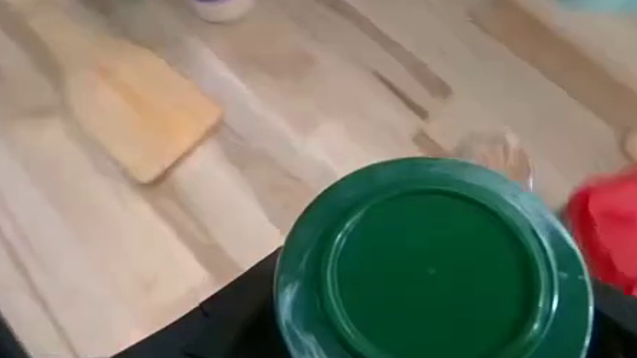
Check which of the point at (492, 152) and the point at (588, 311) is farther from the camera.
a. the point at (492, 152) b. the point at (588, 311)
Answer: a
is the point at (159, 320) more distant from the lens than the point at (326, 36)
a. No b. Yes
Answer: a
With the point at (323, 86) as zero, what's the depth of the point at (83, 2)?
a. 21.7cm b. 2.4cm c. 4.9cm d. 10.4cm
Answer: c
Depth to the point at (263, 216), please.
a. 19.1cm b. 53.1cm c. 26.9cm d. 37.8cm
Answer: c
